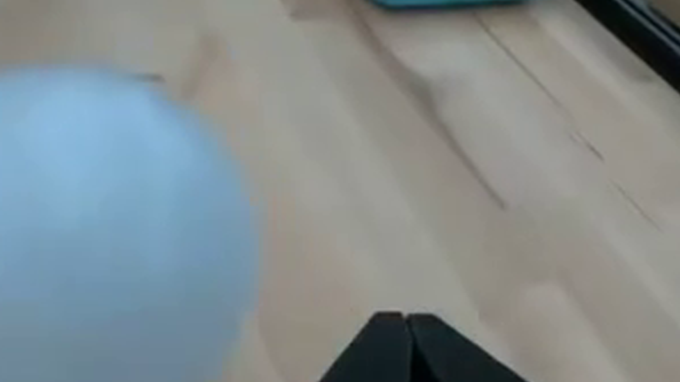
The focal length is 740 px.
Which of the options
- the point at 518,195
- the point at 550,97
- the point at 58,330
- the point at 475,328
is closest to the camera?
the point at 58,330

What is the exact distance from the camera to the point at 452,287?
309 millimetres

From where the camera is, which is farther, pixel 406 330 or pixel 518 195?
pixel 518 195

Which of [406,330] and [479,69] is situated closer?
[406,330]

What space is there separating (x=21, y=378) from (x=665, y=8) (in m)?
0.588

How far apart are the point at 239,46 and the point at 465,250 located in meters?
0.178

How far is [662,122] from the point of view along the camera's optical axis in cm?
44.1

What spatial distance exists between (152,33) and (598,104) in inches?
10.29

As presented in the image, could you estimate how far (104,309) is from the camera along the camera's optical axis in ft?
0.314

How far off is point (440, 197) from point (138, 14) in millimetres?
205

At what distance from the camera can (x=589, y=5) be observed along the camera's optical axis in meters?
0.538

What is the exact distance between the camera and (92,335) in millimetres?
95

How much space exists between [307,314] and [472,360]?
0.201 metres

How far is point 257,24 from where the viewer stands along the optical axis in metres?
0.439

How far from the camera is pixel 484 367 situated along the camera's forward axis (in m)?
0.085

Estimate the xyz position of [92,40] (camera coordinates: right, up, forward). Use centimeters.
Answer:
(-13.1, 8.0, 39.6)

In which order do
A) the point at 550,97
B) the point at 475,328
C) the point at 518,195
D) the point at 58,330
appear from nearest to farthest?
the point at 58,330, the point at 475,328, the point at 518,195, the point at 550,97

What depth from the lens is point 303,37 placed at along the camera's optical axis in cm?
43.8

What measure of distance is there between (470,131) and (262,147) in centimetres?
11.4

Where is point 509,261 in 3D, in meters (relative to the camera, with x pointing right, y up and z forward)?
(0.074, -0.031, 0.326)

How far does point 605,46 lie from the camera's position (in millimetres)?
503

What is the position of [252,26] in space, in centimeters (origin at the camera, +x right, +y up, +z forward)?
(-5.1, 9.6, 43.7)

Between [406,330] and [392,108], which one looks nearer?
[406,330]
